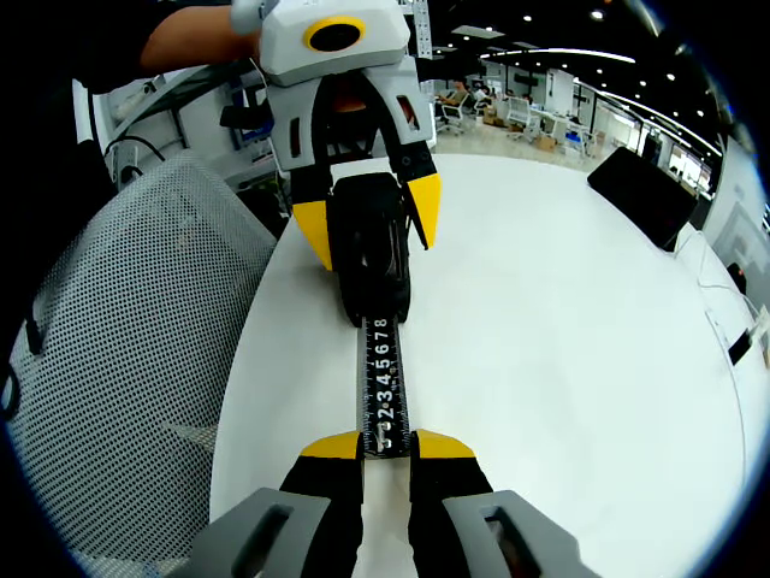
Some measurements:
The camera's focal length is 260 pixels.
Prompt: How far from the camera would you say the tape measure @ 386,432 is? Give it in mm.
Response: around 115 mm

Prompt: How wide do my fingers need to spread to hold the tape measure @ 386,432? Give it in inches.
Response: around 0.9 in

